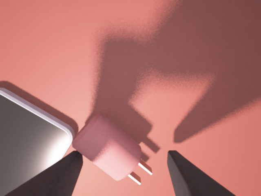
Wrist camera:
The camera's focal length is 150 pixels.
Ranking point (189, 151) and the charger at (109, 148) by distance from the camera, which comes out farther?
point (189, 151)
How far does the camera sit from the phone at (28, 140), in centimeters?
around 11.5cm
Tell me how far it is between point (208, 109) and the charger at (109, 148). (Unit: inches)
around 3.2in
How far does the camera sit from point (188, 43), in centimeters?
around 10.4cm
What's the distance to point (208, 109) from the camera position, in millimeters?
around 117mm
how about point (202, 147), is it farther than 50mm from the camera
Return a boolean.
true
